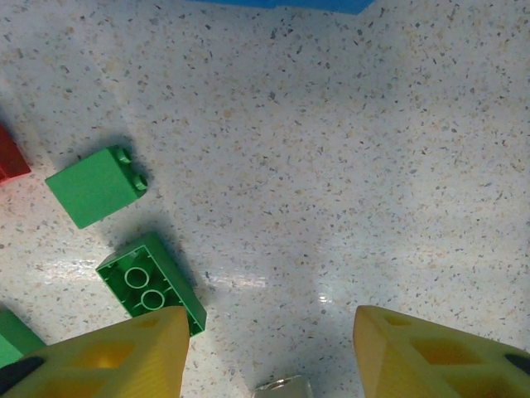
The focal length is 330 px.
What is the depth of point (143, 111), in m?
0.177
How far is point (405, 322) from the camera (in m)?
0.077
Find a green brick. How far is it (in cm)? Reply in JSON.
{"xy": [151, 284], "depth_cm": 18.4}
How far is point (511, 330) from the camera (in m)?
0.240
